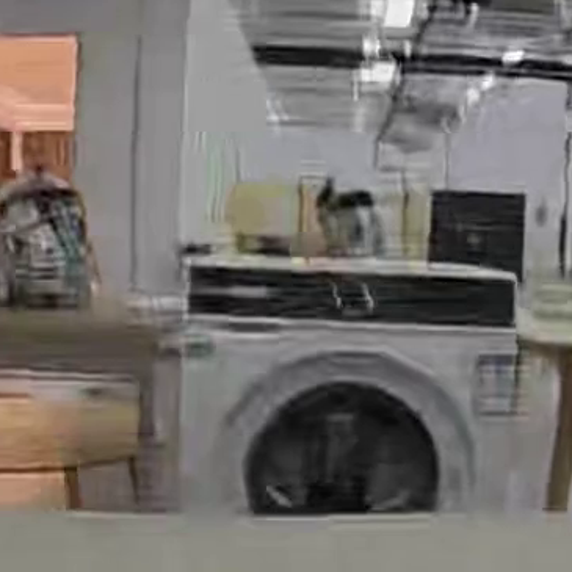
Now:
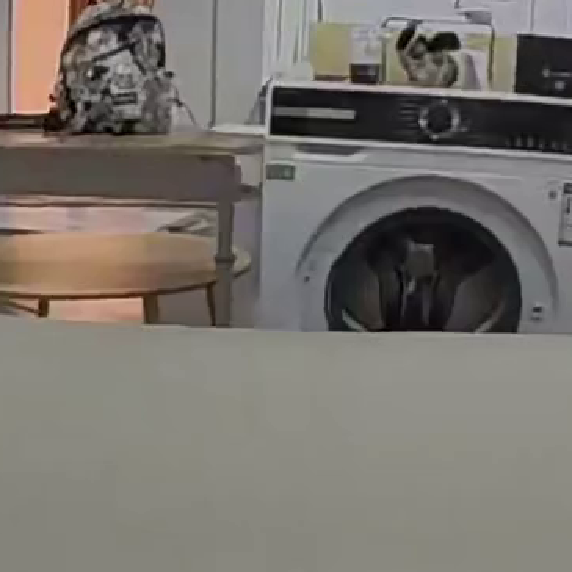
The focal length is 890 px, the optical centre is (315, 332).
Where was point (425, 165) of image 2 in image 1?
[342, 341]
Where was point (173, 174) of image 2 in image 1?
[93, 345]
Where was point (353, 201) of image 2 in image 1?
[272, 377]
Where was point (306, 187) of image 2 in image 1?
[225, 365]
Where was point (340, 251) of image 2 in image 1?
[261, 425]
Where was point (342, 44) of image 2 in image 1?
[260, 205]
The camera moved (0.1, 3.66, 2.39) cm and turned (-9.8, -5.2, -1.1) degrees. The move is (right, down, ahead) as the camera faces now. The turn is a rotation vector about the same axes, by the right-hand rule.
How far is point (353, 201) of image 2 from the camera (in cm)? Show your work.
Same point in image 1: (272, 377)
Lens distortion: small
Without the rotation = (272, 377) rotated by (9.8, 5.2, 1.1) degrees = (354, 224)
Parallax in y = 224 − 201 = 23 px
Pixels from centre = 224 − 332 = -108 px
Depth = (focal length × move down − pixels from centre × move ahead) ÷ parallax = (890 × 3.66 − (-108) × 2.39) ÷ 23 = (3257.4 − (-258.12)) ÷ 23 = 3515.52 ÷ 23 = 152.8 cm
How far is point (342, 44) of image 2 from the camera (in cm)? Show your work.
Same point in image 1: (260, 205)
Lens distortion: too large to triangulate
Estimated depth ≈ 747.6 cm
